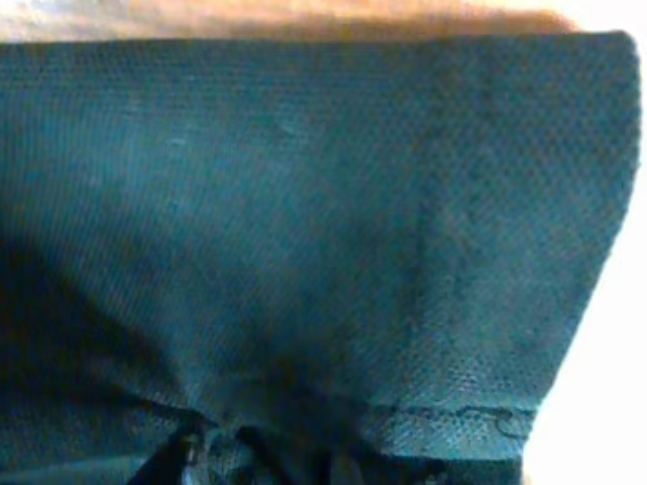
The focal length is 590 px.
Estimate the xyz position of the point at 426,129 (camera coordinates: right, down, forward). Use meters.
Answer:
(0.013, -0.015, 0.080)

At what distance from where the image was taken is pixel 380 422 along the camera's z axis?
0.10m

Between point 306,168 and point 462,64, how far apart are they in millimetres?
25

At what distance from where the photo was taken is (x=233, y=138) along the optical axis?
83 millimetres

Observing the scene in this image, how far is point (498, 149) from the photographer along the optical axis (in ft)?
0.26

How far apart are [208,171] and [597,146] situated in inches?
2.07

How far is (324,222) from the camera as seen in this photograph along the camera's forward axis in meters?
0.09

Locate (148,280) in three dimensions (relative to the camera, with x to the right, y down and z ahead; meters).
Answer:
(-0.028, 0.006, 0.093)

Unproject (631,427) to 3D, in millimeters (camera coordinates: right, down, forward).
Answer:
(47, 29, 95)

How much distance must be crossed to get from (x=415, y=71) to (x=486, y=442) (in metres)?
0.06

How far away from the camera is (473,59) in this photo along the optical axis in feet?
0.26

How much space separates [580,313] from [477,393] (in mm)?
19

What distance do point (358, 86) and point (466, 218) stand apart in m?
0.02

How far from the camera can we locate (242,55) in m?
0.08

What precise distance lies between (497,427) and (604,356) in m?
0.02

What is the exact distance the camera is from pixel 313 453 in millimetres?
98

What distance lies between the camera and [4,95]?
83mm

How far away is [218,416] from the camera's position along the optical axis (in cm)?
10.0
